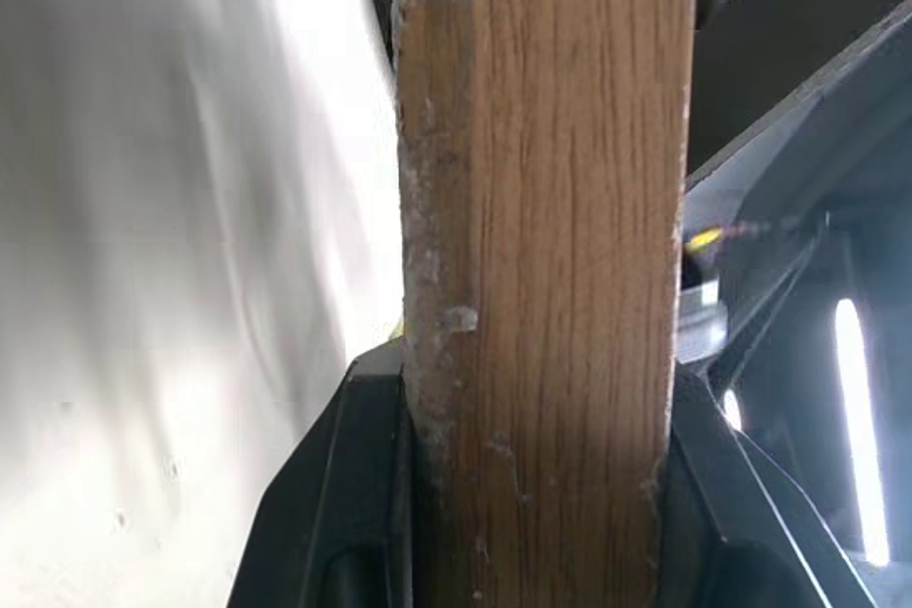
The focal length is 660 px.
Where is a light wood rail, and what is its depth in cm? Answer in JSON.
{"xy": [544, 306], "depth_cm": 6.3}
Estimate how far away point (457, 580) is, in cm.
6.9
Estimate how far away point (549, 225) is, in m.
0.062
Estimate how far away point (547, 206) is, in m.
0.062
